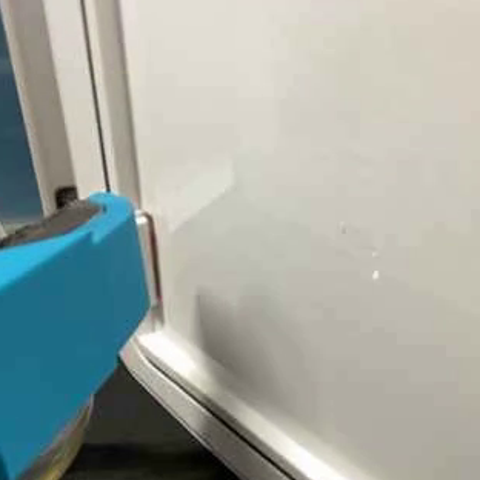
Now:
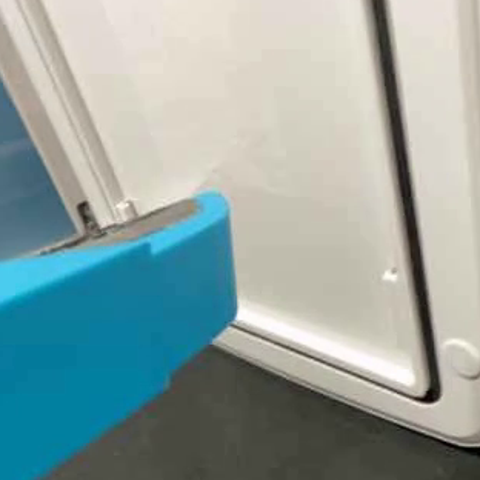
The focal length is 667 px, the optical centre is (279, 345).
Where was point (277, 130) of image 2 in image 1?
out of view
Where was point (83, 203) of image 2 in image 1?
[68, 189]
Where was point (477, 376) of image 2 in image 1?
out of view
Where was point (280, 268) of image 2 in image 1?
[414, 430]
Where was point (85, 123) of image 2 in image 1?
[114, 73]
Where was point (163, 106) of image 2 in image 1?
[291, 91]
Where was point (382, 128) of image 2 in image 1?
out of view
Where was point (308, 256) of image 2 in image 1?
out of view
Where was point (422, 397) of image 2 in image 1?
out of view
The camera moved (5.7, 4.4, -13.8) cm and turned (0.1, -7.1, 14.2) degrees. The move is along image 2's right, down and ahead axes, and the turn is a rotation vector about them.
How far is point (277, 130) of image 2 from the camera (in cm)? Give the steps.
Match in image 1: out of view, so can't triangulate
Estimated depth ≈ 24.4 cm
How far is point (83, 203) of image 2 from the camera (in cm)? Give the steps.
Match in image 1: (68, 189)
Lens distortion: small
With the camera's turn undone = (68, 189) rotated by (-0.1, 7.1, -14.2) degrees = (125, 240)
Disparity in x = 125 - 83 = 42 px
Pixels from centre = 125 - 279 = -154 px
Depth = (focal length × move right - pixels from centre × move ahead) / disparity = (667 × 5.7 - (-154) × (-13.8)) / 42 = (3801.9 - 2125.2) / 42 = 1676.7 / 42 = 39.9 cm
